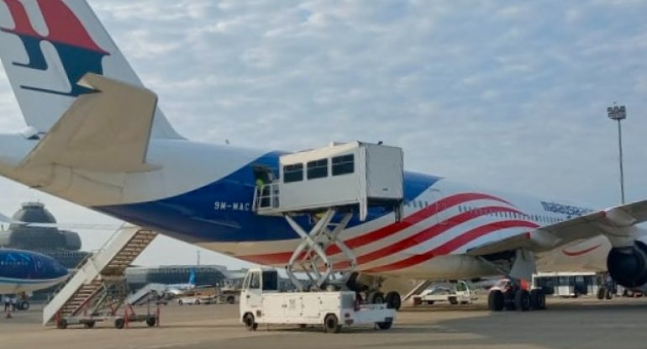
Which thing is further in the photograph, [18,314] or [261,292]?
[18,314]

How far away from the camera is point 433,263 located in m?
24.0

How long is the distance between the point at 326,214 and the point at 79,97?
294 inches

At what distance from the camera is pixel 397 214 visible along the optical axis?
19.7 metres

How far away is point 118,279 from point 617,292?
33.9 metres

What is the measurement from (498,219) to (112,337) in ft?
45.8

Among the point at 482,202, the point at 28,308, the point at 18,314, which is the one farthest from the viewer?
the point at 28,308

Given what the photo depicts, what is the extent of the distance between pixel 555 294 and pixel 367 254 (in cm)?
3093

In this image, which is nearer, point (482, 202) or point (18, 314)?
point (482, 202)

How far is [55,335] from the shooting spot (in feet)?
61.5

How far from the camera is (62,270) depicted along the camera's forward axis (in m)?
52.1

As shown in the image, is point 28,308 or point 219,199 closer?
point 219,199

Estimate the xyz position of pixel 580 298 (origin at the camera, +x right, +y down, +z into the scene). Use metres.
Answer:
(13.58, 6.58, 41.78)

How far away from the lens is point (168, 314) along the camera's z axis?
107 feet

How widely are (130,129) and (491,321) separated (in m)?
10.3

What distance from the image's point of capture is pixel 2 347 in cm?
1573

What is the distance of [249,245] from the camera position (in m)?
20.2

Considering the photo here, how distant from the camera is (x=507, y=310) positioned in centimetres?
2483

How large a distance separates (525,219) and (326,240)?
34.9 ft

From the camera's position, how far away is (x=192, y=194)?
1839 cm

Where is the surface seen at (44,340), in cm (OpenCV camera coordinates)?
(-617, 366, 1745)

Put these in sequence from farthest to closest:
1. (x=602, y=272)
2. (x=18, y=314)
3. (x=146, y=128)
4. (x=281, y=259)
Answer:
1. (x=18, y=314)
2. (x=602, y=272)
3. (x=281, y=259)
4. (x=146, y=128)

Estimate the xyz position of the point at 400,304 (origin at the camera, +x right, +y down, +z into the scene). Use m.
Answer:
(2.74, 4.64, 28.16)
